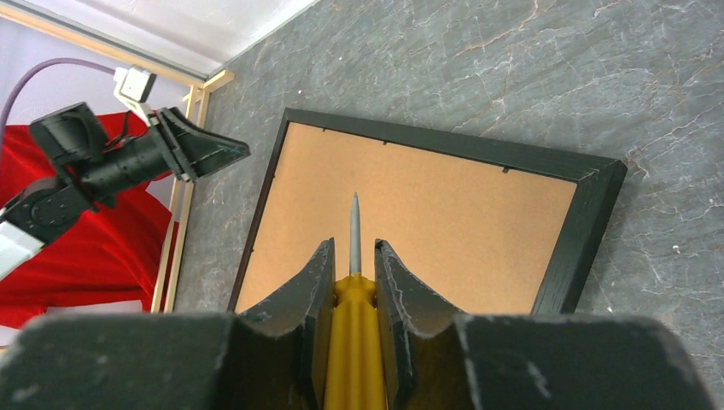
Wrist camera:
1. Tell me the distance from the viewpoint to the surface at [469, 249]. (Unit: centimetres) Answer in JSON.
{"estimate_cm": 29.9}
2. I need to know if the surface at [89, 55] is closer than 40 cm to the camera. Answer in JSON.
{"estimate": false}
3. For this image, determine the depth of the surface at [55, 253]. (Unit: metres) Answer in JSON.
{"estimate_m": 0.707}
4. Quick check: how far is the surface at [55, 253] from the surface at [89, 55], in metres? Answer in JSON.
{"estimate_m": 0.446}
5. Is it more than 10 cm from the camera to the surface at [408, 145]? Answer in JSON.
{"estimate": true}
